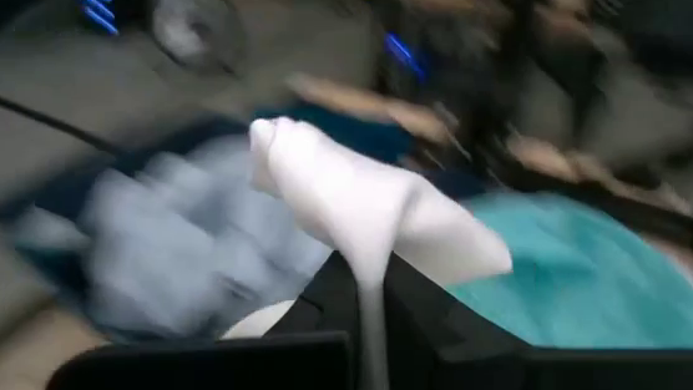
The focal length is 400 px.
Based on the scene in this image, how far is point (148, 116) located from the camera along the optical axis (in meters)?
2.401

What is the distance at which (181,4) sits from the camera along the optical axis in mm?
2597

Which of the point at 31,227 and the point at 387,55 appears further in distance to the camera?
the point at 387,55

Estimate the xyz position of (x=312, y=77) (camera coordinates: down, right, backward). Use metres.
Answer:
(-0.880, -0.259, -3.034)

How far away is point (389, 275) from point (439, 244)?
0.035m

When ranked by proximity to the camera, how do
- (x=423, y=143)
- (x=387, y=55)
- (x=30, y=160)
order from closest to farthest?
(x=423, y=143) → (x=30, y=160) → (x=387, y=55)

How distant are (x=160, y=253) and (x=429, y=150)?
1.774 feet

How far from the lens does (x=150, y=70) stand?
9.445 feet

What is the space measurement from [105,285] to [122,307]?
31mm

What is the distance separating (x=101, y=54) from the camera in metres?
3.003

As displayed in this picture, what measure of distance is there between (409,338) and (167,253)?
1.061ft

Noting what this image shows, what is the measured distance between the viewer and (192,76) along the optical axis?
2.881 m

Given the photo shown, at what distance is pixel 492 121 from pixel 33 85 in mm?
2995

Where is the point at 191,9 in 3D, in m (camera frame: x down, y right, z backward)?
(-1.221, -1.021, -2.622)

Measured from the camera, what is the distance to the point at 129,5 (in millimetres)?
3184

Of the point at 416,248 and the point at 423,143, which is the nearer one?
the point at 416,248

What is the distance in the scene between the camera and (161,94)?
263.7cm

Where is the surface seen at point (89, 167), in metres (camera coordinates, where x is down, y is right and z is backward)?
(-0.030, -0.281, -0.431)

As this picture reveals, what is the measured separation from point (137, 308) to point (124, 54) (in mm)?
3316

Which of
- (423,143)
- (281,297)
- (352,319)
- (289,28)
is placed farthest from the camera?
(289,28)

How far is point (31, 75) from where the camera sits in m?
2.627

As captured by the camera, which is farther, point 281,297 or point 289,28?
point 289,28

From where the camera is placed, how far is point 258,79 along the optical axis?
2.937 metres
